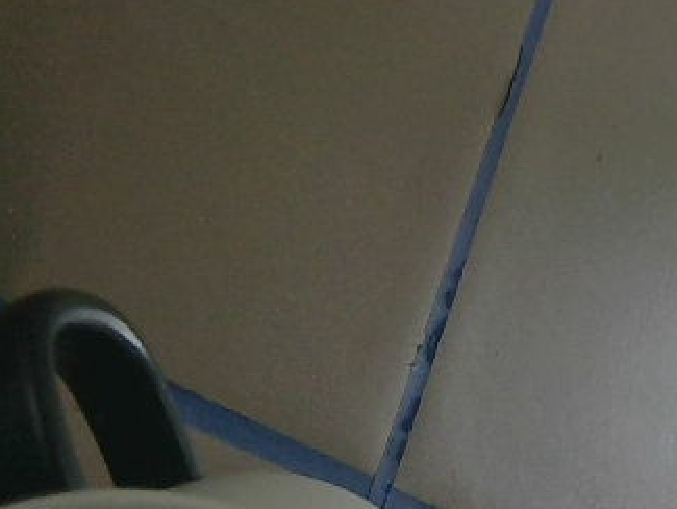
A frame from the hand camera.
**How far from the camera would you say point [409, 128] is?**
36.4 centimeters

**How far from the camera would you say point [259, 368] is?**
31.9 centimeters

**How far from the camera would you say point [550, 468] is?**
43.3 centimeters

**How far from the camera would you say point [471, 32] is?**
38.7 centimeters

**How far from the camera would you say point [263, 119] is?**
31.7 centimeters

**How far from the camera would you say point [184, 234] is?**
29.8 centimeters

